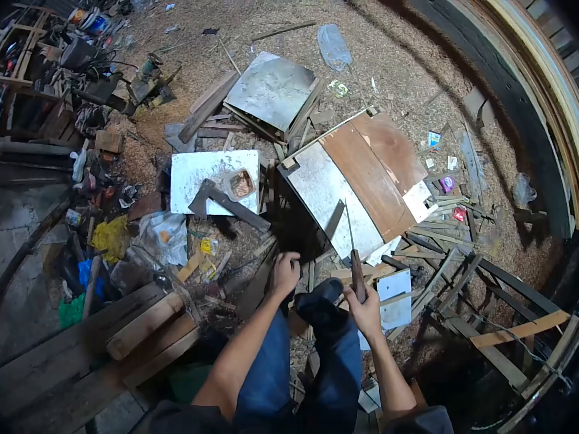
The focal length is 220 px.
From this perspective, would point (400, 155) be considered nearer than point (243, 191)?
Yes

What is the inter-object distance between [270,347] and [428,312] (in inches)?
39.28

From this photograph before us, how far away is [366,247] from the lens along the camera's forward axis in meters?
0.68

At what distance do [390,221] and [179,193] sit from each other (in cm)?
73.7

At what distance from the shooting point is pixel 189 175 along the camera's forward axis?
74.3 cm

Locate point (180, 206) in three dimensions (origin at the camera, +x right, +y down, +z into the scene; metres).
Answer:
(-0.400, -0.038, 0.755)

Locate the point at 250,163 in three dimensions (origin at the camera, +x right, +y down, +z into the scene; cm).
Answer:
(-13.0, -18.2, 73.3)

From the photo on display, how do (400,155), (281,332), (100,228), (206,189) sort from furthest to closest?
1. (100,228)
2. (206,189)
3. (400,155)
4. (281,332)

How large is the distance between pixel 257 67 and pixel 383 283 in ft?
3.83

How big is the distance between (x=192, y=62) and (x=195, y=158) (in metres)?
0.85

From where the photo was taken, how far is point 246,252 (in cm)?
111.2

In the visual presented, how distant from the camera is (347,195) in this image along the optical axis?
2.203 feet

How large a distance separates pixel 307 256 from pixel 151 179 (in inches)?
39.13

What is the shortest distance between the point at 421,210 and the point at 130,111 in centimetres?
142.5

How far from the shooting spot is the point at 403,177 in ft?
2.10

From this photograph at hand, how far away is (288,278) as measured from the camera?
526mm

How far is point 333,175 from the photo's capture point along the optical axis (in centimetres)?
67.4

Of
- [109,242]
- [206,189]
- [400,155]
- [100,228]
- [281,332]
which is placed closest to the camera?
[281,332]

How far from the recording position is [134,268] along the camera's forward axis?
997 mm

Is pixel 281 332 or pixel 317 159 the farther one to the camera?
pixel 317 159

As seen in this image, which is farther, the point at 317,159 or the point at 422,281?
the point at 422,281

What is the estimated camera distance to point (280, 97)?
32.81 inches

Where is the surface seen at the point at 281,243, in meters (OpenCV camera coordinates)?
(-0.042, 0.134, 1.139)
